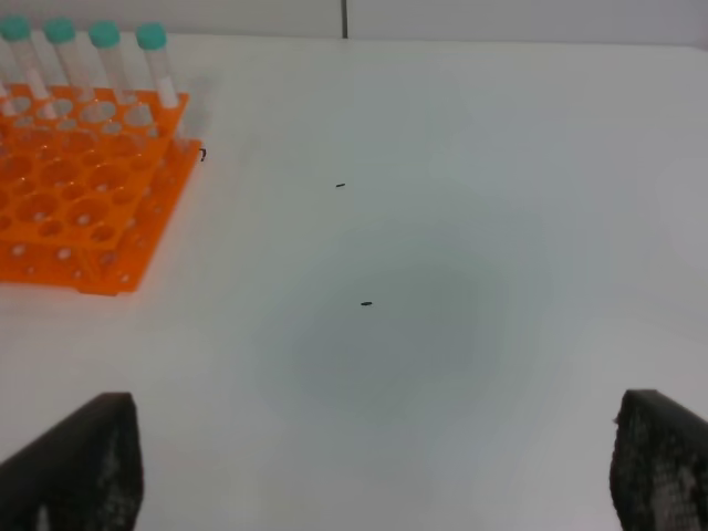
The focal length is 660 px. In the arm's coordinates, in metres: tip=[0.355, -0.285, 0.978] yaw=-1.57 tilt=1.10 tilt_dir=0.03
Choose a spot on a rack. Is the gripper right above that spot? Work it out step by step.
Rack: pixel (77, 188)
Where the gripper would land: below the image
Offset right in the image ≈ -0.207 m
Offset up in the image ≈ 0.296 m
Image right, in the arm's axes = (cos(yaw), sin(yaw)) = (cos(-1.57), sin(-1.57)) = (0.001, -1.000)
Image up, in the arm's axes = (-sin(yaw), cos(yaw)) = (1.000, 0.001)
Move = offset right * image right + offset up * image up = -0.207 * (0.001, -1.000) + 0.296 * (1.000, 0.001) = (0.296, 0.207) m
Goal = tip + move = (0.355, -0.285) + (0.296, 0.207) = (0.651, -0.078) m
Distance to move = sqrt(0.296^2 + 0.207^2) = 0.361 m
Lined up (within 0.02 m)? 0.361 >= 0.02, so no
